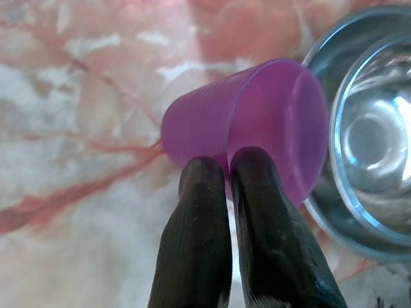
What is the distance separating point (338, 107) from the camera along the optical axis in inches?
5.97

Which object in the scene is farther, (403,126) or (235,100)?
(403,126)

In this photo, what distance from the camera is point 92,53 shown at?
0.18 metres

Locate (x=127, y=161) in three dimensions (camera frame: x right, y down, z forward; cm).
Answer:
(-5.8, 0.7, 18.9)

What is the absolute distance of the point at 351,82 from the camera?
15.4cm

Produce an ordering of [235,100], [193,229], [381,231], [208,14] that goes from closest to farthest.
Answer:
[193,229], [235,100], [381,231], [208,14]

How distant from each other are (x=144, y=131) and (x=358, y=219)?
15.6cm

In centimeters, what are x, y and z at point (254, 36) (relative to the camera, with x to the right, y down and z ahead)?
(3.7, -9.1, 20.4)

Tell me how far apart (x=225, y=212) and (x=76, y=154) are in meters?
0.15

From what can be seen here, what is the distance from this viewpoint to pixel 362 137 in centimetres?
21.1

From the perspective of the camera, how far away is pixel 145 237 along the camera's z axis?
19.2 cm

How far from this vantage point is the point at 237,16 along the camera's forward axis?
20.2cm

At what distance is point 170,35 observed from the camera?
193mm

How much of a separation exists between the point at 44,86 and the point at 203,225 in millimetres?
173

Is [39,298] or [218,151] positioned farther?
[39,298]

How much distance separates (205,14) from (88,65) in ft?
0.31

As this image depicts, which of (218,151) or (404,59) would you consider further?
(404,59)

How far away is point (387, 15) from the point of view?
18.3cm

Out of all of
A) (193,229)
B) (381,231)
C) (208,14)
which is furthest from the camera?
(208,14)

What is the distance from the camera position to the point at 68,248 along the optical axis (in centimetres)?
18.3

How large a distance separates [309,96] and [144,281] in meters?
0.17

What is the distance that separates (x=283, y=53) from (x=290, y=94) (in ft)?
0.29

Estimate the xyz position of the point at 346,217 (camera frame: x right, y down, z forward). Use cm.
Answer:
(9.7, 4.6, 17.8)
